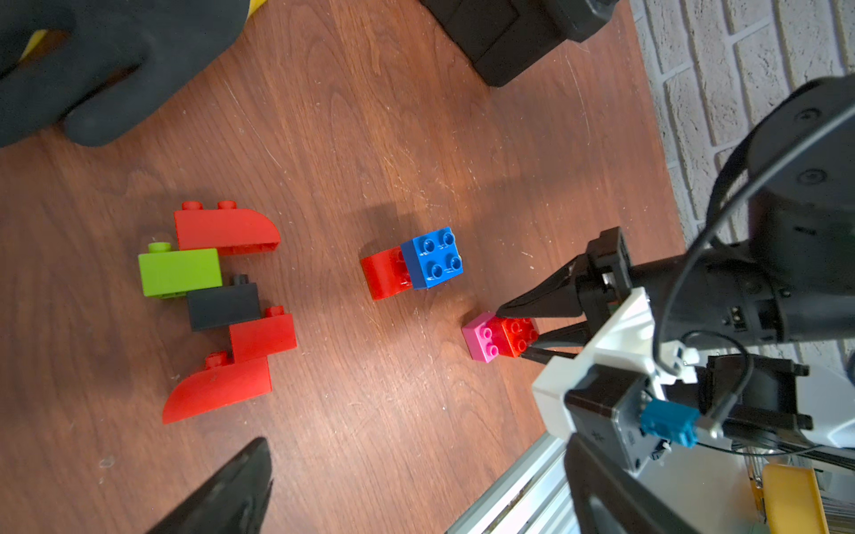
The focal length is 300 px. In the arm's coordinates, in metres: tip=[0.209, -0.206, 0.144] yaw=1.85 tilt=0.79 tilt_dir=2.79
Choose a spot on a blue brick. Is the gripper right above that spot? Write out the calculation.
Blue brick: pixel (432, 256)
Going straight down, the gripper lands at: (321, 376)
Gap right in the picture ≈ 0.053 m
Gap up in the picture ≈ 0.074 m
Picture right, in the arm's axes = (cos(yaw), sin(yaw)) = (cos(1.85), sin(1.85)) = (-0.276, 0.961)
Picture up, in the arm's axes = (-sin(yaw), cos(yaw)) = (-0.961, -0.276)
Move = gap right * picture right + gap up * picture up = 0.053 * (-0.276, 0.961) + 0.074 * (-0.961, -0.276) = (-0.086, 0.031) m
Target = tip + move = (0.209, -0.206) + (-0.086, 0.031) = (0.123, -0.175) m
Distance to move = sqrt((-0.086)^2 + 0.031^2) = 0.091 m
Lined up (within 0.02 m)? 0.091 >= 0.02, so no
